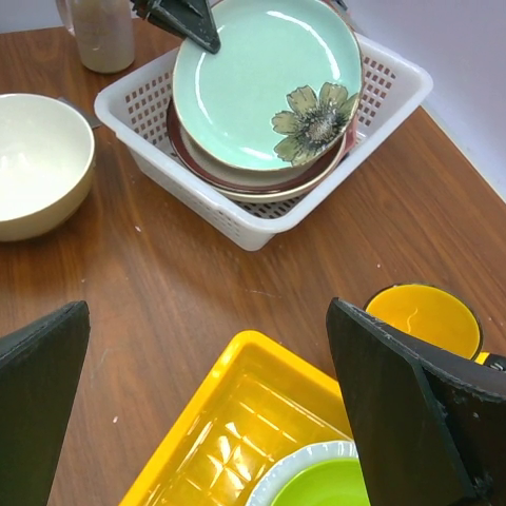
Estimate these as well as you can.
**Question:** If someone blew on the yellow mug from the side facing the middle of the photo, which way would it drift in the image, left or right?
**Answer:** Right.

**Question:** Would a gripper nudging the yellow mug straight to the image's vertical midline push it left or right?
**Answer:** Left.

